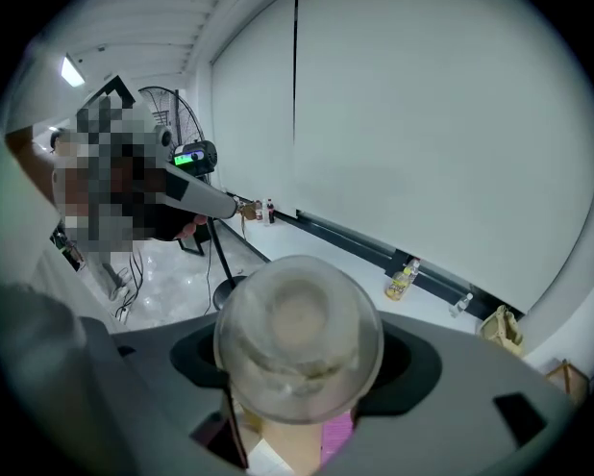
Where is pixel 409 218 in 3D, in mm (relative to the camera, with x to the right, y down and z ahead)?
(540, -93, 591)

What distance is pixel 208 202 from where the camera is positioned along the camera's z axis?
0.123 metres

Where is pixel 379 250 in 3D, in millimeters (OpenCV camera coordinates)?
(601, 91, 980)

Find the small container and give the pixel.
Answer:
[299, 336]

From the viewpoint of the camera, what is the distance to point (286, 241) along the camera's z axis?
117.9cm

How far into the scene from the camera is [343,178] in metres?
0.762

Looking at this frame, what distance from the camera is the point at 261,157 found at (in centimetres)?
119.3

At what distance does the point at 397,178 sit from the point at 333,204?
398mm

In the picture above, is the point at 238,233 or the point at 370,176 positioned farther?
the point at 238,233

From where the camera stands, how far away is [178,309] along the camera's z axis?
0.996m

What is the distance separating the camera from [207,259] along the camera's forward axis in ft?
5.105

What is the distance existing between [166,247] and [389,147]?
2672 millimetres

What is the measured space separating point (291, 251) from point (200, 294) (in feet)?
3.104

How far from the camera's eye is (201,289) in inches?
46.92

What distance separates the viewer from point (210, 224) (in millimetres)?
796

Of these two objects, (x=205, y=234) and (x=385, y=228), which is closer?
(x=385, y=228)

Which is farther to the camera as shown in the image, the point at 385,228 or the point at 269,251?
the point at 269,251

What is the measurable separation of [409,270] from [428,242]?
6.42 inches
